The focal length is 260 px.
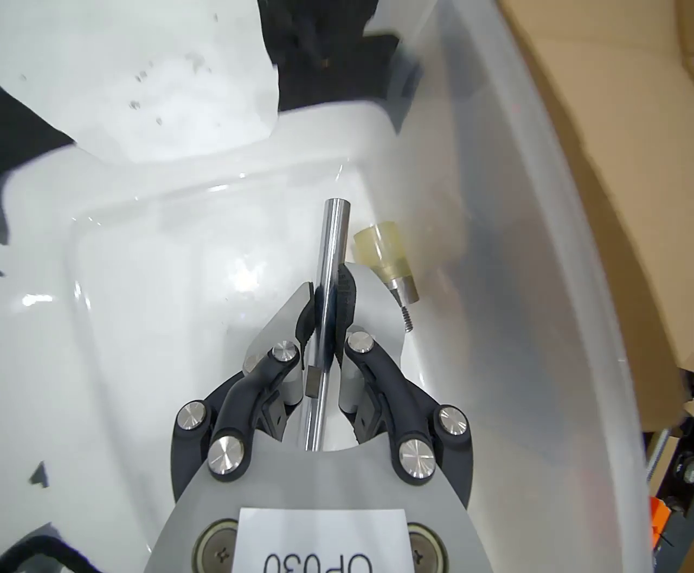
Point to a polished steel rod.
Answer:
[331, 243]

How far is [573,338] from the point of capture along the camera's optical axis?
18.2 cm

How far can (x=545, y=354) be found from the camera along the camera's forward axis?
0.589 ft

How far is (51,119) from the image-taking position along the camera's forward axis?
5.78 inches

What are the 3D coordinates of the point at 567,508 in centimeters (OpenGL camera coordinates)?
(17.5, -16.7, -17.2)

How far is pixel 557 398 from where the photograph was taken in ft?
0.583

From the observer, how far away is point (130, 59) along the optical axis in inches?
6.12

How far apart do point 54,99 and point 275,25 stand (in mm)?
153

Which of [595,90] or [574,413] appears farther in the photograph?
[574,413]

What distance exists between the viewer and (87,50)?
0.493ft

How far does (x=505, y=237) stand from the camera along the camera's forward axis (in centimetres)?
18.4

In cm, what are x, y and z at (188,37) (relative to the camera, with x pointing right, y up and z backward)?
(-9.6, 16.3, -16.1)

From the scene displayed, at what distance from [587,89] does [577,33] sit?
0.159 ft

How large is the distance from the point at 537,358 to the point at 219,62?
30.2 centimetres

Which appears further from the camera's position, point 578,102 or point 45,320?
point 45,320

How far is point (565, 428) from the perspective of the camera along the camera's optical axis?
0.577 feet

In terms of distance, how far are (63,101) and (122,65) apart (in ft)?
0.141

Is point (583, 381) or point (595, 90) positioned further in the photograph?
point (583, 381)
